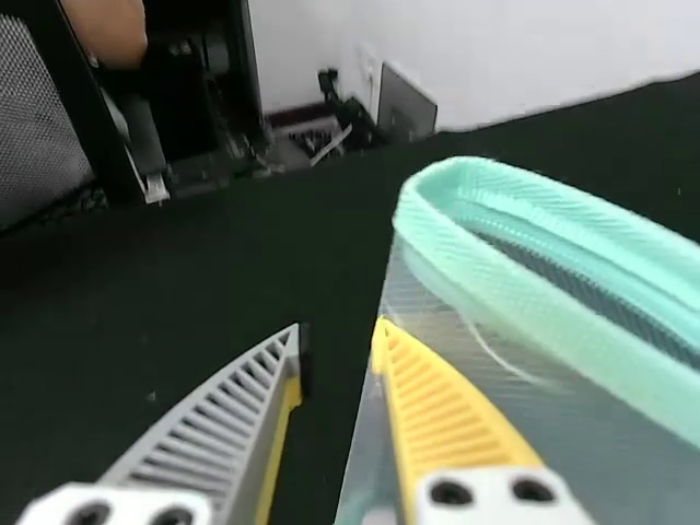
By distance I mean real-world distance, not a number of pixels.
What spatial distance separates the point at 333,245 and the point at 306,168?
0.329 feet

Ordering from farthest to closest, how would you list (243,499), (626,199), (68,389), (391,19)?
(391,19) > (626,199) > (68,389) > (243,499)

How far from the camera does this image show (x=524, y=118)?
0.502 metres

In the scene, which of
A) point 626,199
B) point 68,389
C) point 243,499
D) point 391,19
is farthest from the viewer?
point 391,19

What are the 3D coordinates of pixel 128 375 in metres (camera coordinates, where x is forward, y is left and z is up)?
(0.313, 0.132, -0.075)

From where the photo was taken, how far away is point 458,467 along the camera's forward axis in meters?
0.085

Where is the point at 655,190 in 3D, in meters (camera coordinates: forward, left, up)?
(0.428, -0.272, 0.057)

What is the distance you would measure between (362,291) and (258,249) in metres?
0.090

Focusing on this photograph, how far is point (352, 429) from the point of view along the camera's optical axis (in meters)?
0.288

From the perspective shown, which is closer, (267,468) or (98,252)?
(267,468)

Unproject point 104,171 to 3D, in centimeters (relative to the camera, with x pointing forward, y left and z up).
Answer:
(55.9, 26.2, 9.6)

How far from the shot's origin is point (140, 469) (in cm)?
8.1

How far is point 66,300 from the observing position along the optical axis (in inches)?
13.95

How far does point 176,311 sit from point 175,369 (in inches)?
1.81

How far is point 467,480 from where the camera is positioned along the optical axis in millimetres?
78

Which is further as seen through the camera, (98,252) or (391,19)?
(391,19)

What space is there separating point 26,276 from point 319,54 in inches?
62.66

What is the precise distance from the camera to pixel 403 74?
1412 millimetres

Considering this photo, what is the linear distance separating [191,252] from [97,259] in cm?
7.0

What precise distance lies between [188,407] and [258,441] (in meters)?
0.016

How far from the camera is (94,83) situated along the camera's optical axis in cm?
48.1

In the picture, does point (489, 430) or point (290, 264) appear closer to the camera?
point (489, 430)

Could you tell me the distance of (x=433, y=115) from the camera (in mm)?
1321
